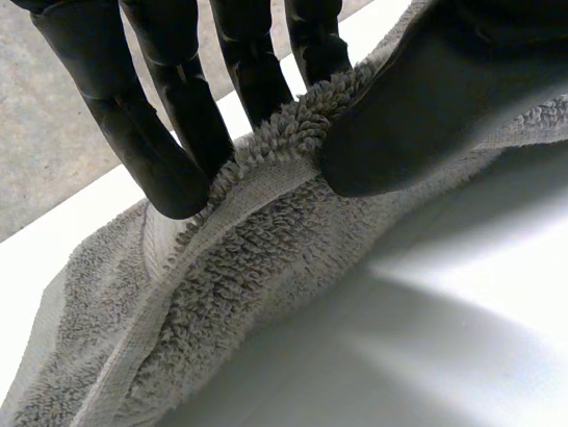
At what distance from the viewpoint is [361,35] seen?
0.639m

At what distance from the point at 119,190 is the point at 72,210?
67 mm

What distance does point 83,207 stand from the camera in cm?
50.9

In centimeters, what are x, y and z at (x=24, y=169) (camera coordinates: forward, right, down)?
(54.5, -34.2, -5.8)

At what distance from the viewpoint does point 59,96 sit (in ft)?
1.820

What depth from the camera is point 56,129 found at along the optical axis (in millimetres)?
558

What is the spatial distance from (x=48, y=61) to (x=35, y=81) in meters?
0.031

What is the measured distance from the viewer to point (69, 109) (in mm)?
563

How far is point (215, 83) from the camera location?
67.3 centimetres

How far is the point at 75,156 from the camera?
57.6 centimetres

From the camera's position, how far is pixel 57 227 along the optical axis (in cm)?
48.6

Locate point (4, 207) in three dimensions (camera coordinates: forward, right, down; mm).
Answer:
(539, -364, -7)

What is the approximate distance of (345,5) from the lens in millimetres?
795

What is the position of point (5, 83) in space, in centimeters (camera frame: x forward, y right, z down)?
(52.0, -34.9, -16.3)
